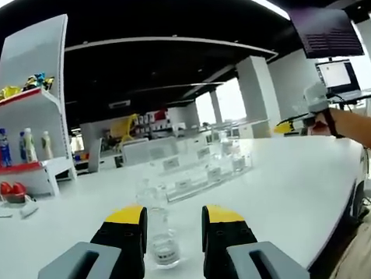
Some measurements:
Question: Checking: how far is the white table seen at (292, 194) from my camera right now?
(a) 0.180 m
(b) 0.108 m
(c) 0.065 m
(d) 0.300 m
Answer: (d) 0.300 m

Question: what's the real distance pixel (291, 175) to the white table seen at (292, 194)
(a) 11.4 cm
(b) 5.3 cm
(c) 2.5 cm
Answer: (a) 11.4 cm

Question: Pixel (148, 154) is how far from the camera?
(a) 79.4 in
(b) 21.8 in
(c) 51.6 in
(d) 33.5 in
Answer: (c) 51.6 in

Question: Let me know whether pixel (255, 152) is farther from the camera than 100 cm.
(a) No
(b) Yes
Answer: (a) No

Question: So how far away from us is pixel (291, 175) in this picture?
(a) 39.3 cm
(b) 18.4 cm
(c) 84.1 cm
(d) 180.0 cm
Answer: (a) 39.3 cm

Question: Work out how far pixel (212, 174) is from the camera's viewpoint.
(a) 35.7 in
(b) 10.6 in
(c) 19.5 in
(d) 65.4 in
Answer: (c) 19.5 in

